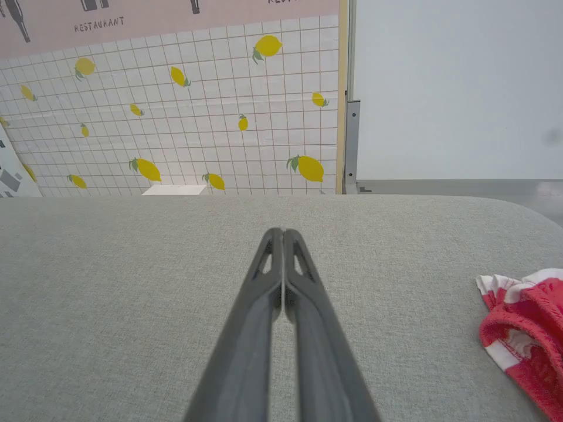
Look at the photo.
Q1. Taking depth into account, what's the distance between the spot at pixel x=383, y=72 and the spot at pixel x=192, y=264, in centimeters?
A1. 79.7

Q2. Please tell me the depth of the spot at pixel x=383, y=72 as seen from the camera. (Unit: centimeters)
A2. 83.1

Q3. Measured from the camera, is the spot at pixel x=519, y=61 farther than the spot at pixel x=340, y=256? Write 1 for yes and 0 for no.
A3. 1

